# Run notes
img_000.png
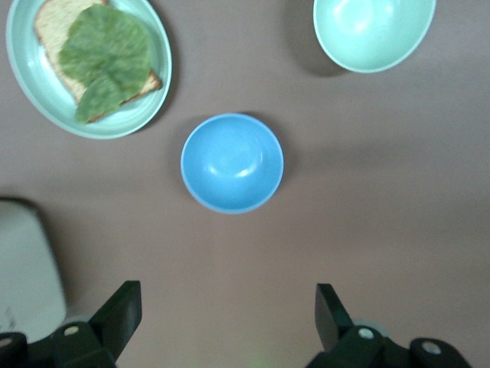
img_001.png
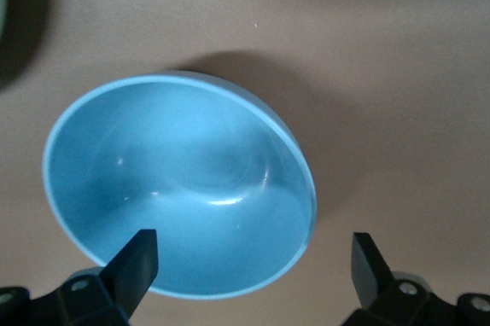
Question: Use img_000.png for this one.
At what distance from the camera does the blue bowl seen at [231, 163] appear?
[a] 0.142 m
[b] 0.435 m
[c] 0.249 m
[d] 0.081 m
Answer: [b] 0.435 m

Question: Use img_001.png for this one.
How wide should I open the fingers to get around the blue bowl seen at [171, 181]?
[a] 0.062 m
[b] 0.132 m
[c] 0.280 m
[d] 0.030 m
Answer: [b] 0.132 m

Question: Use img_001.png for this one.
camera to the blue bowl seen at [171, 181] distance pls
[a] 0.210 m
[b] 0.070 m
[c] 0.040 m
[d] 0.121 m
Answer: [a] 0.210 m

